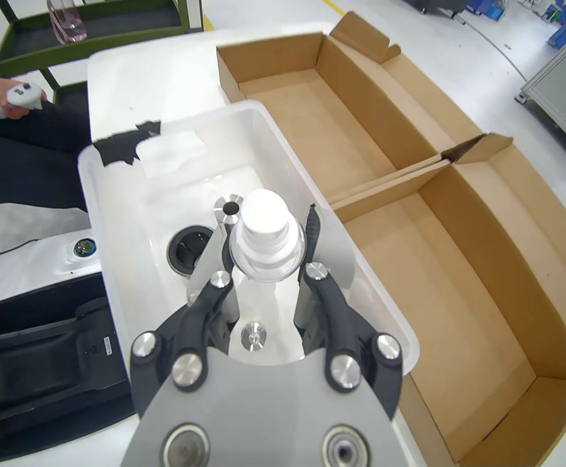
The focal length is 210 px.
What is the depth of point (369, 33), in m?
0.407
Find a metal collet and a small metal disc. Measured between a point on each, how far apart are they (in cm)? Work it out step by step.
Metal collet: at (228, 207), depth ≈ 23.7 cm
Small metal disc: at (254, 334), depth ≈ 23.6 cm
Offset in the image plane ≈ 14.6 cm
Depth offset = 23.7 − 23.6 = 0.1 cm
Straight-line distance = √(offset in the image plane² + depth offset²) = √(14.6² + 0.1²) = 14.6 cm
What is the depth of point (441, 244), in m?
0.298
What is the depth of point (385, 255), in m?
0.283
